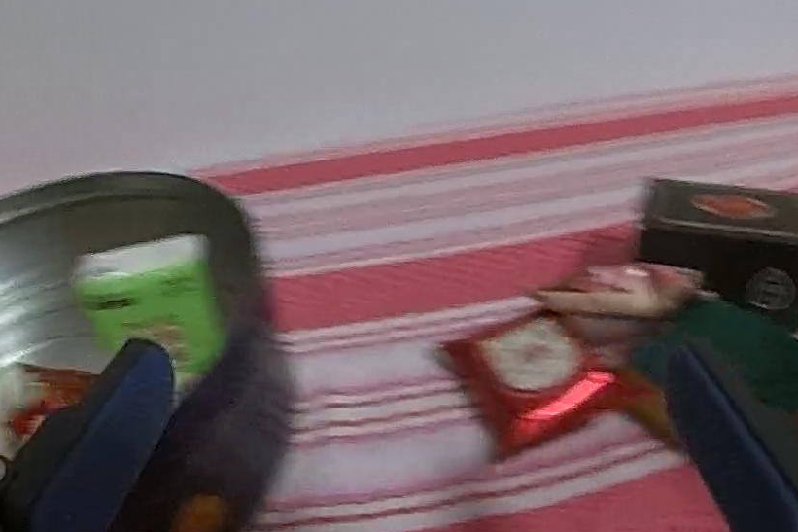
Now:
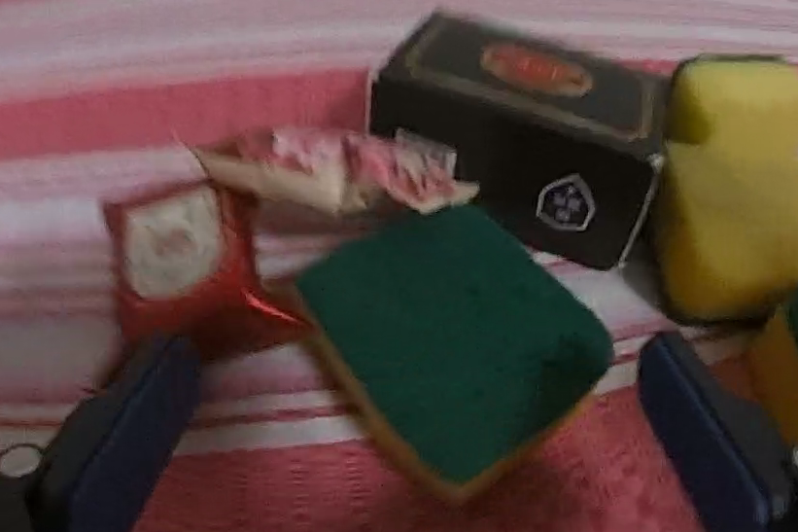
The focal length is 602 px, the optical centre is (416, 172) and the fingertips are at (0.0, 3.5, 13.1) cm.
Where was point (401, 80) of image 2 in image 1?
[658, 227]
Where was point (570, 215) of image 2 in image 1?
[772, 296]
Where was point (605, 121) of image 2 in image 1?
[785, 229]
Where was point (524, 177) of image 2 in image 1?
[735, 278]
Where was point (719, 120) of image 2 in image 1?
out of view
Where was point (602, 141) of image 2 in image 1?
[787, 241]
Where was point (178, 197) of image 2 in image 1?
[521, 325]
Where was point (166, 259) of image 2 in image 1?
[534, 363]
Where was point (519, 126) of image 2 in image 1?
[733, 243]
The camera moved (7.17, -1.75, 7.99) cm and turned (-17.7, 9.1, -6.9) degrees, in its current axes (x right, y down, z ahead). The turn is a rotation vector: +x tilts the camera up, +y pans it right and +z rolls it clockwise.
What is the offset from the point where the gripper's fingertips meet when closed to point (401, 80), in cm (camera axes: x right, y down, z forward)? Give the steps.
Match in image 1: (658, 227)
Lens distortion: too large to triangulate
Estimated depth ~ 18.1 cm
Right of the camera = (x - centre x) * depth / focal length = (401 - 416) * 18.1 / 602 = -0.5 cm
Down from the camera = (y - centre y) * depth / focal length = (80 - 172) * 18.1 / 602 = -2.8 cm
Offset = (right, down, depth) - fingertips = (-0.5, -2.8, 18.1) - (0.0, 3.5, 13.1) = (-0.5, -6.3, 5.0) cm
Between the fingers? no
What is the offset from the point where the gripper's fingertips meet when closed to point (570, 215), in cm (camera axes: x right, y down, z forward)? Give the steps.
Match in image 1: (772, 296)
Lens distortion: too large to triangulate
Estimated depth ~ 19.0 cm
Right of the camera = (x - centre x) * depth / focal length = (570 - 416) * 19.0 / 602 = 4.9 cm
Down from the camera = (y - centre y) * depth / focal length = (215 - 172) * 19.0 / 602 = 1.4 cm
Offset = (right, down, depth) - fingertips = (4.9, 1.4, 19.0) - (0.0, 3.5, 13.1) = (4.9, -2.1, 5.9) cm
Between the fingers? no
